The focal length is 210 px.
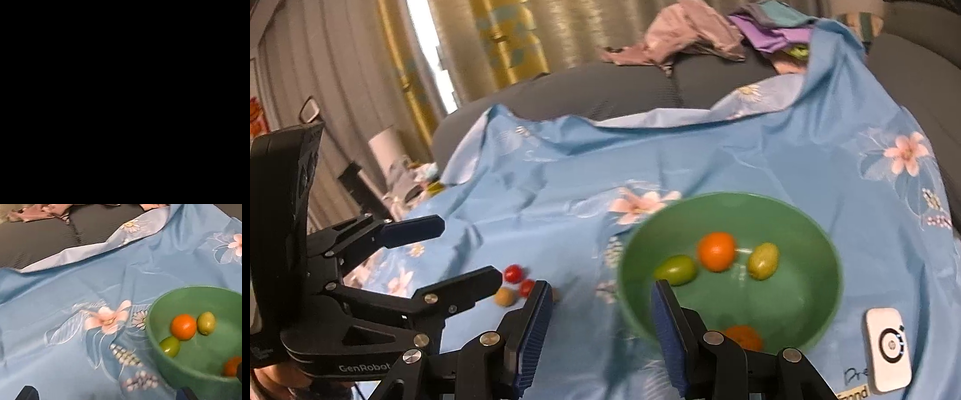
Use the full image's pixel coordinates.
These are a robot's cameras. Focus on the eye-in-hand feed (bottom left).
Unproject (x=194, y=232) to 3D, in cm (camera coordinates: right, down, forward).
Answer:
(26.9, -26.4, 69.9)

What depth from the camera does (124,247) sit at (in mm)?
666

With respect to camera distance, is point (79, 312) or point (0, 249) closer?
point (79, 312)

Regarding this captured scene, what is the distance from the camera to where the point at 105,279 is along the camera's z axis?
0.539m

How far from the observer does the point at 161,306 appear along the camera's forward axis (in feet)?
1.082

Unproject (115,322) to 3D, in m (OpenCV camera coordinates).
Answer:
(-0.010, 0.036, 0.357)

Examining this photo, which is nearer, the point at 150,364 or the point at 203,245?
the point at 150,364

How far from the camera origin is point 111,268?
1.920 ft

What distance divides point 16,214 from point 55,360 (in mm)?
512

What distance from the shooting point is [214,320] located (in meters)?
0.346

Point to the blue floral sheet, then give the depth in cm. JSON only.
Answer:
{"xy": [28, 330], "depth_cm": 40.0}

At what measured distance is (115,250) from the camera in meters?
0.658

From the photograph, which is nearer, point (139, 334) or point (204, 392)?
point (204, 392)

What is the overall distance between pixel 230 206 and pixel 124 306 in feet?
2.111

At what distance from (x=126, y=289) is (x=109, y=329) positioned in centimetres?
13.9

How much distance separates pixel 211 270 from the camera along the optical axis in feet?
1.867

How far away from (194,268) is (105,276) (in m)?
0.257

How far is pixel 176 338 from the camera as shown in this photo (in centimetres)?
31.8
